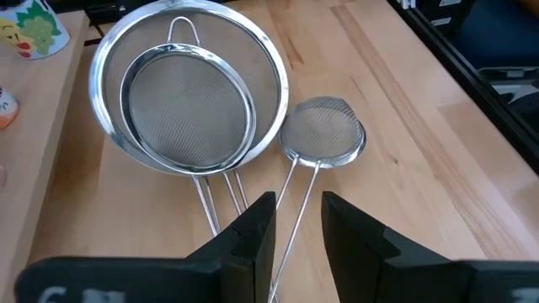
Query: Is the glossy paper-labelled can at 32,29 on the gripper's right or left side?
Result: Left, that's it.
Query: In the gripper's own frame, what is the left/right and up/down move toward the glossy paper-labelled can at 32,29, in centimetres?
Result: You'd move 27.2 cm left and 8.3 cm up.
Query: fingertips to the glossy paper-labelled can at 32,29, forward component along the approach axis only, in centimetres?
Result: 22.5 cm in the pointing direction.
